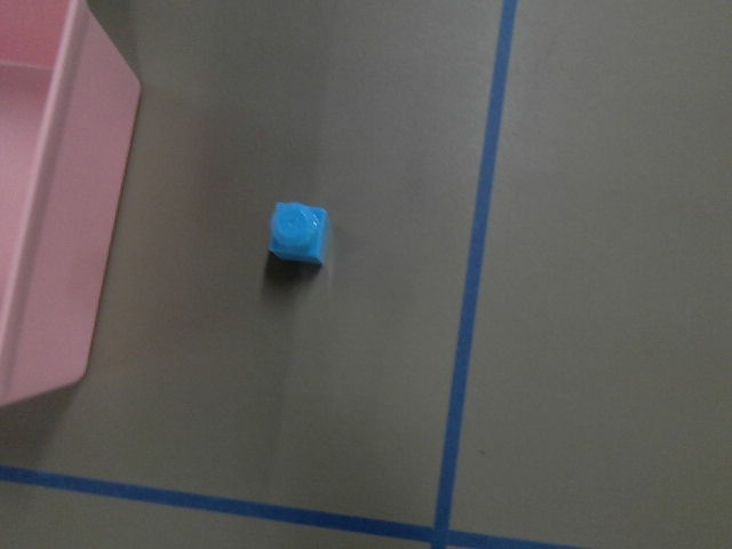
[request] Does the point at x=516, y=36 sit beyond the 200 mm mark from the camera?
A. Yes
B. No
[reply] A.
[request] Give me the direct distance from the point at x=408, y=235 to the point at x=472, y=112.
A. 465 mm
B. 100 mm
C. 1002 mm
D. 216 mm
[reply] B.
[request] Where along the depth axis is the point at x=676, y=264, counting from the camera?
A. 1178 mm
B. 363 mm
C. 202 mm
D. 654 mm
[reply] B.
